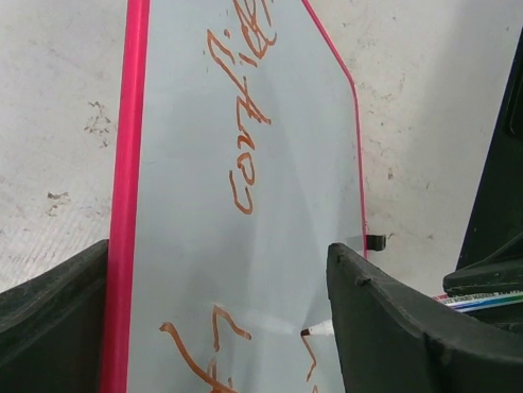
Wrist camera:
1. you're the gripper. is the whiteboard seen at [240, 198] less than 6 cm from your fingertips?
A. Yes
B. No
A
